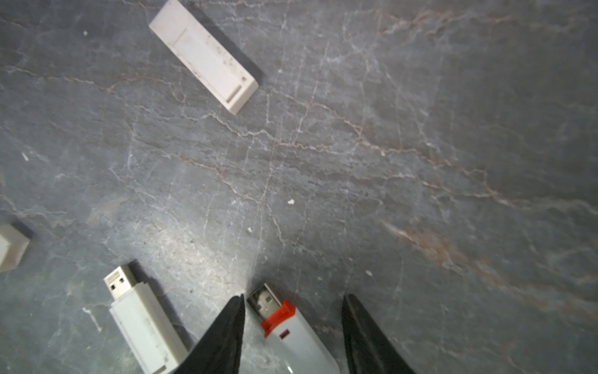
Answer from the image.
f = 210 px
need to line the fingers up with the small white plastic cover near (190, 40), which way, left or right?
left
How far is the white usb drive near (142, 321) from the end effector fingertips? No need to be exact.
74 millimetres
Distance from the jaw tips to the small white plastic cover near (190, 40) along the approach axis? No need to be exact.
51 millimetres
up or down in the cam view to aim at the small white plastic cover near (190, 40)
up
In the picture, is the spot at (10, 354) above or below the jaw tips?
below
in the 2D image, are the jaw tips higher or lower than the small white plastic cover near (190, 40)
lower
